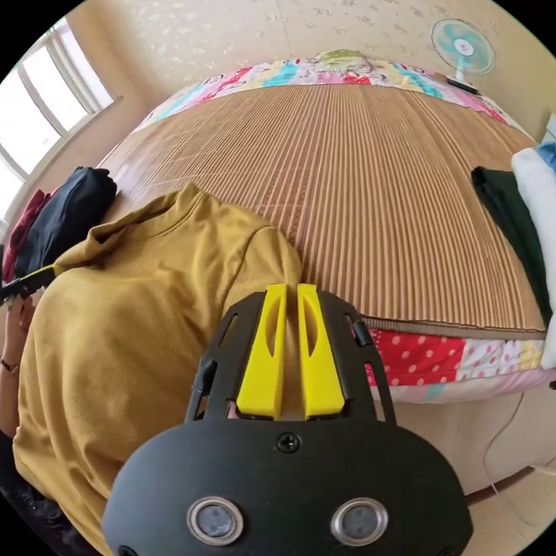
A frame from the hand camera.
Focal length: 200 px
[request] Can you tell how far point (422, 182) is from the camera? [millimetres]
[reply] 223mm
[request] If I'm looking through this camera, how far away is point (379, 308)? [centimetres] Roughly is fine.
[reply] 16cm
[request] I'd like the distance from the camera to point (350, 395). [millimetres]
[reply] 57mm
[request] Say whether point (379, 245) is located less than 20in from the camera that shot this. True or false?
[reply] true
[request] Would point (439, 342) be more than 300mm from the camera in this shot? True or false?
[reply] false
